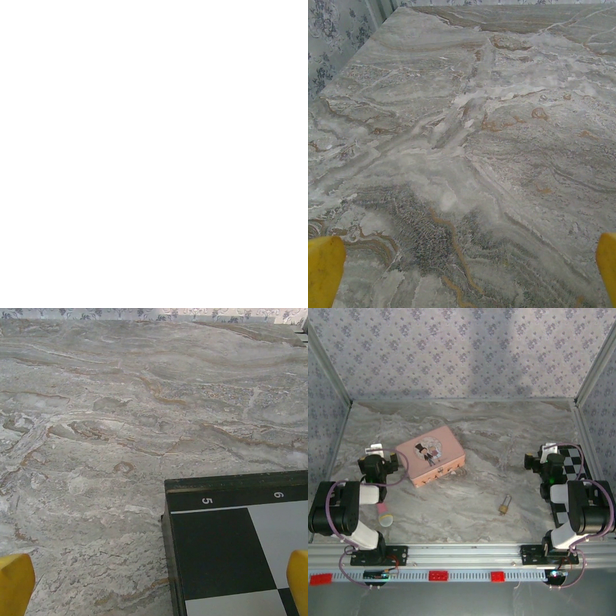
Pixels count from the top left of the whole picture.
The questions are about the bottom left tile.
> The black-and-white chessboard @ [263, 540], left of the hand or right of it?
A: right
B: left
A
